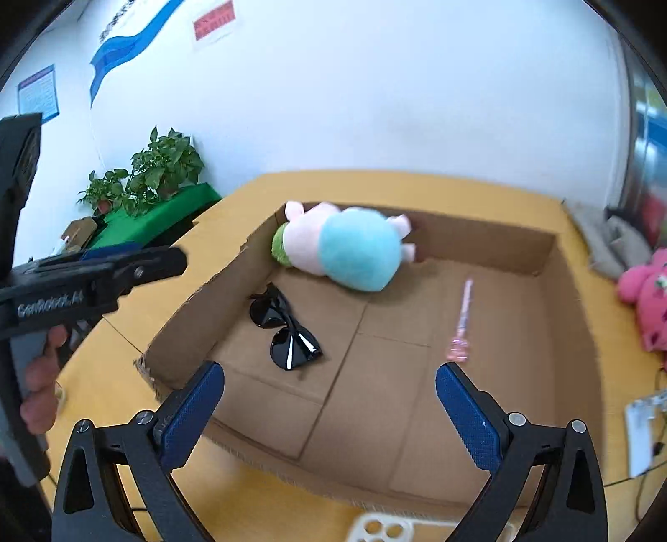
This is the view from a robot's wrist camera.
Give the 3D distance separating the point at (192, 259) and the point at (479, 162). I need it in mm. A rough figure will do. -> 847
I need to know if the point at (416, 251) is closer than 500 millimetres to the camera. Reply YES or NO. -> YES
So how far away from us is the open cardboard box located at (492, 241) in this picture (mm)? A rough figure will do. -> 335
How much distance separates the camera from the pink pen (mm)? A rough figure will do. -> 278
